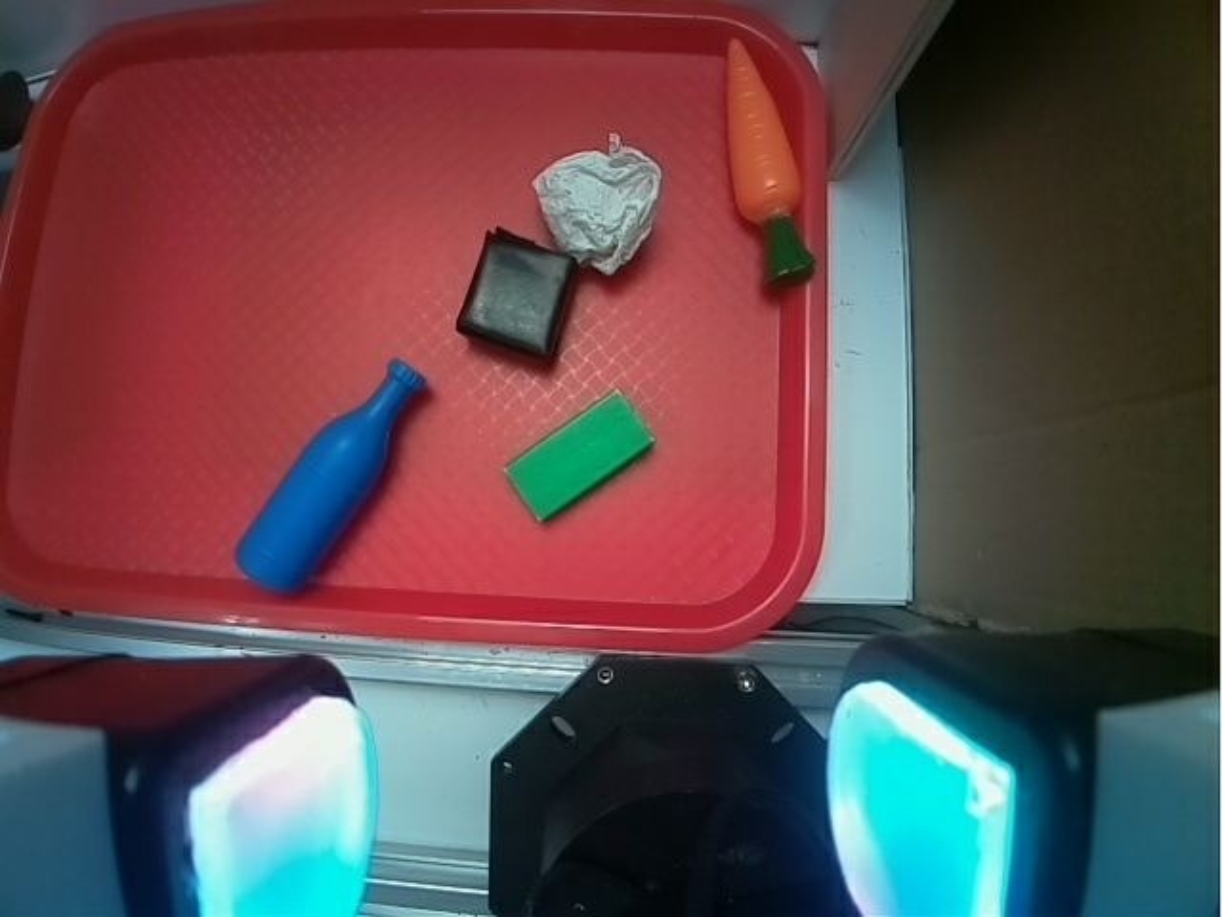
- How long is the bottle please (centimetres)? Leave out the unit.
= 11.1
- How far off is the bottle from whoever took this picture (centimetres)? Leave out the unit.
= 26.2
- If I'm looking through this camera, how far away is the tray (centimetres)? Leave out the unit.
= 30.4
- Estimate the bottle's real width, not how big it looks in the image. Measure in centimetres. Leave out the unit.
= 3.3
